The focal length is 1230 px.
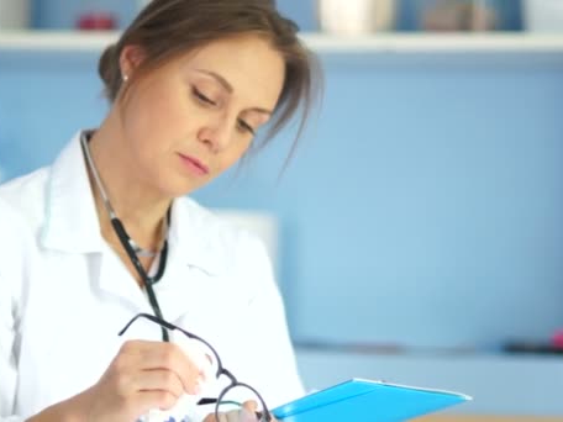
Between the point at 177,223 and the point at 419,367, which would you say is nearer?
the point at 177,223

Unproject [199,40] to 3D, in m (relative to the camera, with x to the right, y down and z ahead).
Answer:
(-0.11, -0.22, 1.61)

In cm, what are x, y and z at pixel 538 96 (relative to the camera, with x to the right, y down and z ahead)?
(60, -27, 288)

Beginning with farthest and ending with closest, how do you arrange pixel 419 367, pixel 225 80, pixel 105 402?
1. pixel 419 367
2. pixel 225 80
3. pixel 105 402

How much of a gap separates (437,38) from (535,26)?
23 cm

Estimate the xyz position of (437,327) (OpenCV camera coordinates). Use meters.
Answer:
(0.36, 0.27, 2.88)

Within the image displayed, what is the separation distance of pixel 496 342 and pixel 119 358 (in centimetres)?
177

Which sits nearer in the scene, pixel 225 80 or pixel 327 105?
pixel 225 80

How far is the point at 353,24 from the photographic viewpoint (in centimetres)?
269

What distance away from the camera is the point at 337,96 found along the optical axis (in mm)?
2917

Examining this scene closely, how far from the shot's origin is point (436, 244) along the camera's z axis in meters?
2.89

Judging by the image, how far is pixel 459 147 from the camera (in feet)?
9.49

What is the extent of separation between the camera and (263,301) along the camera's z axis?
5.93ft

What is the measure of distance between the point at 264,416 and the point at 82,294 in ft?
1.18

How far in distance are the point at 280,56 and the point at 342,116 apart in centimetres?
121

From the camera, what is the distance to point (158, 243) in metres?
1.75

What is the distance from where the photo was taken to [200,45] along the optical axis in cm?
161

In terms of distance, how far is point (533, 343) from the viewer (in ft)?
9.12

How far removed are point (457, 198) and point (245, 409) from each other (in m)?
1.59

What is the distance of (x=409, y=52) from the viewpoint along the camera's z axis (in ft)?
8.80

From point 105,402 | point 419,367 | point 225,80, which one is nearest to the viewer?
point 105,402

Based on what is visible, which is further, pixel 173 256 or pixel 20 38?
pixel 20 38

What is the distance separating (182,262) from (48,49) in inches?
46.7
